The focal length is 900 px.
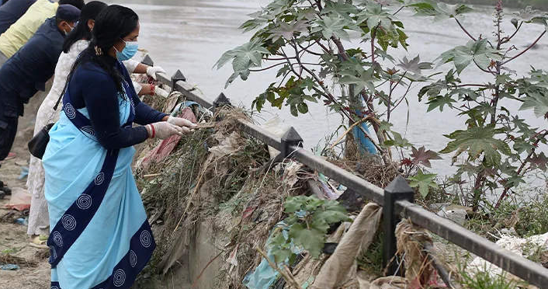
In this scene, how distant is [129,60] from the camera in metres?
5.76

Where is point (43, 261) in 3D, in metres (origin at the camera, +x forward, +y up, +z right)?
(5.00, -0.64, -1.27)

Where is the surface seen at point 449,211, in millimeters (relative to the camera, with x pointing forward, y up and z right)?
(3885, -290, 759)

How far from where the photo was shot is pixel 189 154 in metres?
4.72

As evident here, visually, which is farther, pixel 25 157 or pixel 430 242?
pixel 25 157

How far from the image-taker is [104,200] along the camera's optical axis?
12.9 feet

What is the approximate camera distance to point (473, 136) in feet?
13.3

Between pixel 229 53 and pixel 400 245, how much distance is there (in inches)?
63.3

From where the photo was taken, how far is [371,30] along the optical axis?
13.7 feet

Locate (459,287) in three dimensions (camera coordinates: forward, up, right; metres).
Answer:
(2.65, -0.42, 0.55)

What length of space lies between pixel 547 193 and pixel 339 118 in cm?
407

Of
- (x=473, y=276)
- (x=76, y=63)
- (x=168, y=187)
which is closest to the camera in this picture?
(x=473, y=276)

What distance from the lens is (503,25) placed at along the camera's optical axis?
2474cm

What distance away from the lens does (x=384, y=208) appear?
115 inches

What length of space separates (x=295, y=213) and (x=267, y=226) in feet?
1.41

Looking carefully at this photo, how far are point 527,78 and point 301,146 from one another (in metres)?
1.16

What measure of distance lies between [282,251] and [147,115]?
1.40 m

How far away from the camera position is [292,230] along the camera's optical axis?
3066 mm

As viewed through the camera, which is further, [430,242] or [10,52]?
[10,52]

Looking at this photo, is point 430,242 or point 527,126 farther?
point 527,126

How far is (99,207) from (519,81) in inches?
75.7

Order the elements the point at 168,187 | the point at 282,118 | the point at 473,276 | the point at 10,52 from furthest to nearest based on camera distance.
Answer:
the point at 282,118 → the point at 10,52 → the point at 168,187 → the point at 473,276

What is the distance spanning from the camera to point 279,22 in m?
4.26
